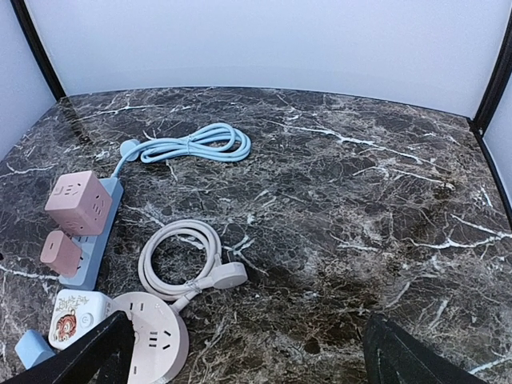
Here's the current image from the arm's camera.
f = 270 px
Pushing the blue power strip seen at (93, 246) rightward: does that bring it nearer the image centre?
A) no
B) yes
B

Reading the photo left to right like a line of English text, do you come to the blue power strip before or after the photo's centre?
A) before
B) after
A

